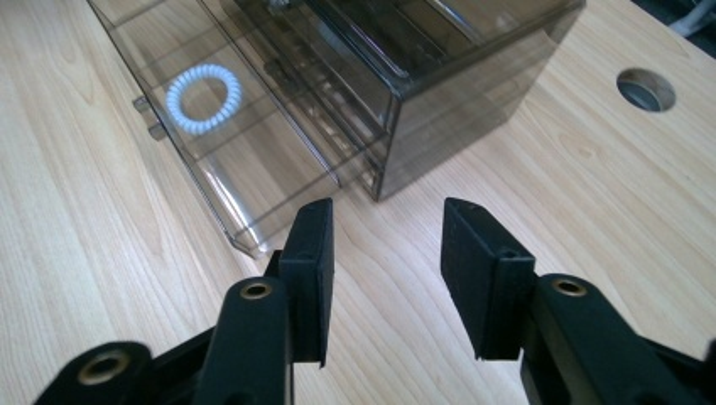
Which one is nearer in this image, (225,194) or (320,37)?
(320,37)

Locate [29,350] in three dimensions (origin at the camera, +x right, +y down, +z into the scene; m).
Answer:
(-0.182, 0.082, 0.203)

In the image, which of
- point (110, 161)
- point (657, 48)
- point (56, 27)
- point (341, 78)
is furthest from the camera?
point (657, 48)

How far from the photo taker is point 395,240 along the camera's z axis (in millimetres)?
243

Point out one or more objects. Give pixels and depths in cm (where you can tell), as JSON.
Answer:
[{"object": "open drawer", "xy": [254, 169], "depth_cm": 25.9}, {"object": "ring", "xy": [203, 98]}]

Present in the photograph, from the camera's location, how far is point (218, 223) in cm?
24.1

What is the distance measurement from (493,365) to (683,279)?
0.147m

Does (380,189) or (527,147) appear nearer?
(380,189)

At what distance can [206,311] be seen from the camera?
0.712 ft

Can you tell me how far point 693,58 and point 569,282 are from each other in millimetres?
403

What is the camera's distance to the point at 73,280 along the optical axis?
0.221 m

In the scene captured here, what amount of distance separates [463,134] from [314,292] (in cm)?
20.1

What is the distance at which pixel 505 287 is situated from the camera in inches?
2.84

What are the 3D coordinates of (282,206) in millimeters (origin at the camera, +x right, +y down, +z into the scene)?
(-38, 2, 190)

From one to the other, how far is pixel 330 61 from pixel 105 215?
0.177m

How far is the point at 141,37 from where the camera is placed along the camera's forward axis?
30.9 centimetres

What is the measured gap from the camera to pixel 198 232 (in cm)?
23.8

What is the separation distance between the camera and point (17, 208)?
23.9cm
